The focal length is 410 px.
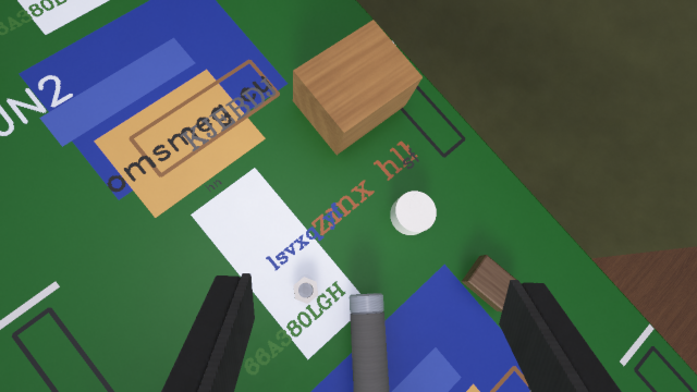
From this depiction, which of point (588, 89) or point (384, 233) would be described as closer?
point (384, 233)

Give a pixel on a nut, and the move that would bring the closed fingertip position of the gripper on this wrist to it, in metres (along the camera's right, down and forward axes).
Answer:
(314, 290), offset (-0.026, 0.028, 0.130)

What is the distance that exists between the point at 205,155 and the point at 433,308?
162 millimetres

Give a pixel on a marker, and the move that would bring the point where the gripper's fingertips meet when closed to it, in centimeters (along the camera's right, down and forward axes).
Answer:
(368, 343), offset (0.3, 5.3, 11.6)

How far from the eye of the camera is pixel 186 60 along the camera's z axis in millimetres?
252

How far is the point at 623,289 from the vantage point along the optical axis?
1.16m

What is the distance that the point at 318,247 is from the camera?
23.7cm

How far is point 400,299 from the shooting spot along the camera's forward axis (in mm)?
236

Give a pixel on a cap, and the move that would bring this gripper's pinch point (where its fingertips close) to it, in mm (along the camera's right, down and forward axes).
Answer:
[413, 212], offset (30, -14, 141)

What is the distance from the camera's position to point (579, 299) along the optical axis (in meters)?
0.25

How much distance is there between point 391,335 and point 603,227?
68.7 cm

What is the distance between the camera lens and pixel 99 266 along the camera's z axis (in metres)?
0.22

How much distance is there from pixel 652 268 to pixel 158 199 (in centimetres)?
140.2

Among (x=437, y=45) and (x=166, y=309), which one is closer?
(x=166, y=309)

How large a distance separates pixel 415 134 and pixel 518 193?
0.08 meters

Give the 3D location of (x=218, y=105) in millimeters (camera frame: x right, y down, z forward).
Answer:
(-80, -56, 248)

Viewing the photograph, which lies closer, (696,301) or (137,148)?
(137,148)

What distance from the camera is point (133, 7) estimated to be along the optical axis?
0.837ft

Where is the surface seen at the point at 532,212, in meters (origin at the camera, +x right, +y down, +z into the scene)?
(0.118, 0.011, 0.261)

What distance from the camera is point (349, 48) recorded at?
0.23 m

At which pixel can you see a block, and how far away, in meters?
[488, 281], 0.235 meters
